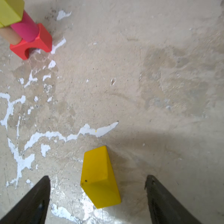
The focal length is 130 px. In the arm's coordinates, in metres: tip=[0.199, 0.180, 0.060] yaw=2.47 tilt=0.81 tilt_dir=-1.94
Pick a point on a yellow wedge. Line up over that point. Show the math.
Yellow wedge: pixel (94, 164)
Spot straight below the gripper: (104, 176)
Offset right in the picture ~ -0.014 m
Offset up in the picture ~ 0.009 m
Picture right, in the arm's axes = (cos(yaw), sin(yaw)) = (cos(2.47), sin(2.47)) = (-0.783, 0.622)
Picture up, in the arm's axes = (-sin(yaw), cos(yaw)) = (-0.622, -0.783)
Move = offset right * picture right + offset up * picture up = -0.014 * (-0.783, 0.622) + 0.009 * (-0.622, -0.783) = (0.005, -0.016) m
Target = tip + move = (0.199, 0.180) + (0.005, -0.016) = (0.204, 0.164) m
Length of the move = sqrt(0.005**2 + (-0.016)**2) = 0.017 m
Lined up already (within 0.02 m)? 0.017 < 0.02, so yes
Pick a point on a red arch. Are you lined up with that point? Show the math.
Red arch: pixel (35, 44)
Spot straight below the gripper: (104, 176)
Offset right in the picture ~ -0.112 m
Offset up in the picture ~ 0.178 m
Picture right, in the arm's axes = (cos(yaw), sin(yaw)) = (cos(2.47), sin(2.47)) = (-0.783, 0.622)
Picture up, in the arm's axes = (-sin(yaw), cos(yaw)) = (-0.622, -0.783)
Move = offset right * picture right + offset up * picture up = -0.112 * (-0.783, 0.622) + 0.178 * (-0.622, -0.783) = (-0.023, -0.209) m
Target = tip + move = (0.199, 0.180) + (-0.023, -0.209) = (0.176, -0.029) m
Length of the move = sqrt((-0.023)**2 + (-0.209)**2) = 0.210 m
Lined up (within 0.02 m)? 0.210 >= 0.02, so no
